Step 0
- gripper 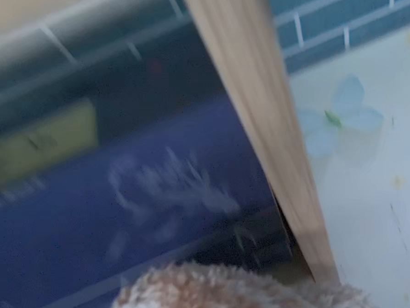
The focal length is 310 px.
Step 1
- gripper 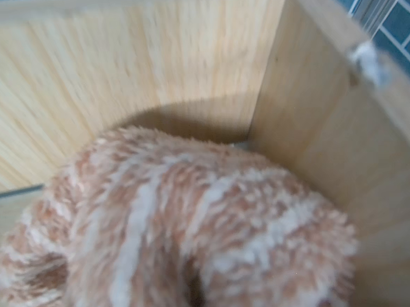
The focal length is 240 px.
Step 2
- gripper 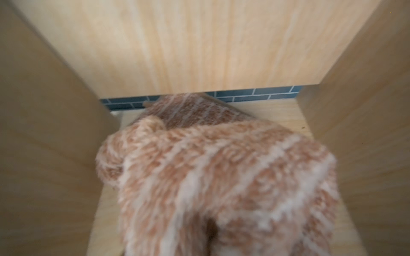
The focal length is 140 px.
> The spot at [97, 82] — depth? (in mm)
106
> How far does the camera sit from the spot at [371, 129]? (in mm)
88
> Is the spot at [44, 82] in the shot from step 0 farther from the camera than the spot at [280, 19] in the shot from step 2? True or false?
true
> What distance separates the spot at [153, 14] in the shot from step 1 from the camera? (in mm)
69
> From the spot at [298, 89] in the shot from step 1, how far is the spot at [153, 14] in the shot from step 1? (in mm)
52
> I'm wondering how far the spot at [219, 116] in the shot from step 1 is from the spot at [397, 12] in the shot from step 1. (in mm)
425
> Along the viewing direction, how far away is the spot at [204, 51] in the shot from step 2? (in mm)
94
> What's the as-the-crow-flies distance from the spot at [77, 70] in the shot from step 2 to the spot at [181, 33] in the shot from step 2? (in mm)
76
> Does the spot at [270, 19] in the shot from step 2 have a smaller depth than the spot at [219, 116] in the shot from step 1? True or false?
true
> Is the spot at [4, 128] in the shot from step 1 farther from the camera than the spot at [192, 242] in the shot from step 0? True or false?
false
